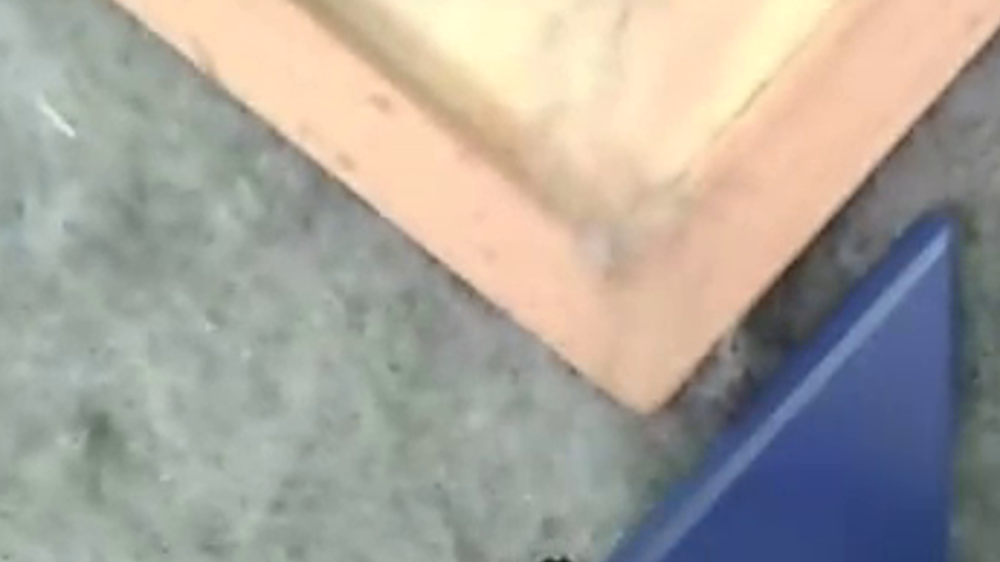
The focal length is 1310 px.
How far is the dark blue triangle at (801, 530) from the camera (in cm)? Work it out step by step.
True size ≈ 2.8 cm
Endpoints: (637, 527), (950, 534)
Apparent size = √((950 − 637)² + (534 − 527)²) = 313 px
Depth = focal length × true size / apparent size = 1310 × 2.8 / 313 = 11.7 cm
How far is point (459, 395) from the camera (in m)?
0.131
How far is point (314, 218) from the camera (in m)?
0.126
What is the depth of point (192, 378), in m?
0.130
